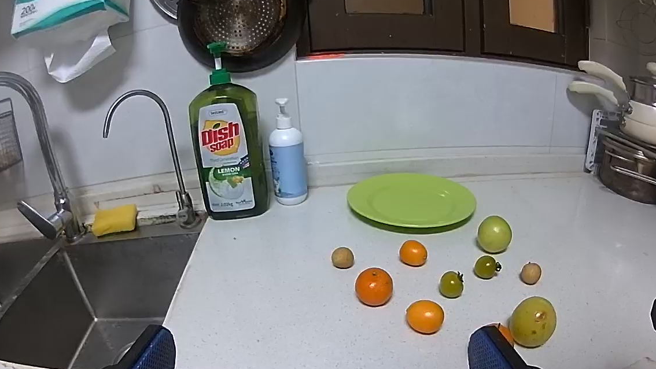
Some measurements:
Say the depth of the large orange near (375,284). Report lengths in m. 0.368 meters
Tell me how wide the large orange near (375,284) is. Report lengths in m. 0.040 meters
What depth does the camera see the plate near (404,200) at (m)? 0.608 meters
Which is the closer of the two, the green fruit near (533,323) or the dish soap bottle near (224,111)? The green fruit
Distance from the plate near (404,200) to the large orange near (375,284) (m)? 0.277 meters
